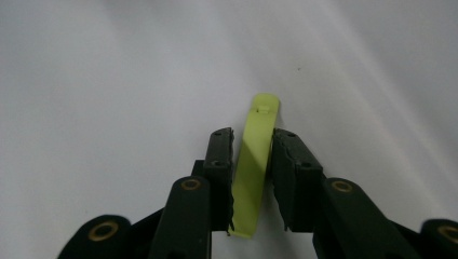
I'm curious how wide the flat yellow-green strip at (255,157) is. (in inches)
0.4 inches
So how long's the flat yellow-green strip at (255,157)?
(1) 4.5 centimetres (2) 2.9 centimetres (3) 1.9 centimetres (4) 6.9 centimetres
4
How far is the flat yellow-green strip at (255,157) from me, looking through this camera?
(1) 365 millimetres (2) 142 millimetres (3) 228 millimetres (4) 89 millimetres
4
